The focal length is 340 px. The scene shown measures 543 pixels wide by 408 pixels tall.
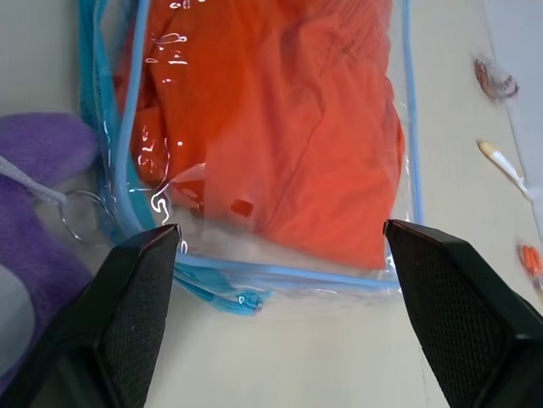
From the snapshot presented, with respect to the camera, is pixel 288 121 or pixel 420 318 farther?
pixel 288 121

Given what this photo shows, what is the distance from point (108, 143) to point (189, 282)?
6.3 cm

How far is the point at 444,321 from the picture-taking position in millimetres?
72

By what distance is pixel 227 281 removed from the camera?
149mm

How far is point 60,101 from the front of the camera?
12.9cm

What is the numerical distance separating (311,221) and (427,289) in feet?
0.31

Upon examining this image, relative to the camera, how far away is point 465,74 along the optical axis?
1.564ft

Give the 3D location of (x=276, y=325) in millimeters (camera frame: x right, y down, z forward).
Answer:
(5, 61, 167)

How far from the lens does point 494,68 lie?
0.52 metres

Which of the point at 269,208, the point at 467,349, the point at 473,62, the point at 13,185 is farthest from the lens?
the point at 473,62

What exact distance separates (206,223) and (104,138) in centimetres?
5.2

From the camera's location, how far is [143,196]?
12.8cm

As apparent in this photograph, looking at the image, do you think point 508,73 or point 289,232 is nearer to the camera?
point 289,232

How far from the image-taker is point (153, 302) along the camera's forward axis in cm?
7.8

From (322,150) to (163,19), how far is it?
9.6 cm

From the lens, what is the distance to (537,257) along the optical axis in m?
0.45

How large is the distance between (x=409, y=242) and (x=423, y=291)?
0.01 m

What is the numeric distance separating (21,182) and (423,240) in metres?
0.12

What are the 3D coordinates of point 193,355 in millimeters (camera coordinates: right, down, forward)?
(-30, 63, 138)

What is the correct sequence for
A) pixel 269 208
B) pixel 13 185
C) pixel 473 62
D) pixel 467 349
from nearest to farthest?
pixel 467 349 < pixel 13 185 < pixel 269 208 < pixel 473 62

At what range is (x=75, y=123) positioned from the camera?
11.9cm

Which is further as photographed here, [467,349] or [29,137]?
[29,137]

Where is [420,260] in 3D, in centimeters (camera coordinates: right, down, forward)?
(3.8, 1.4, 8.3)
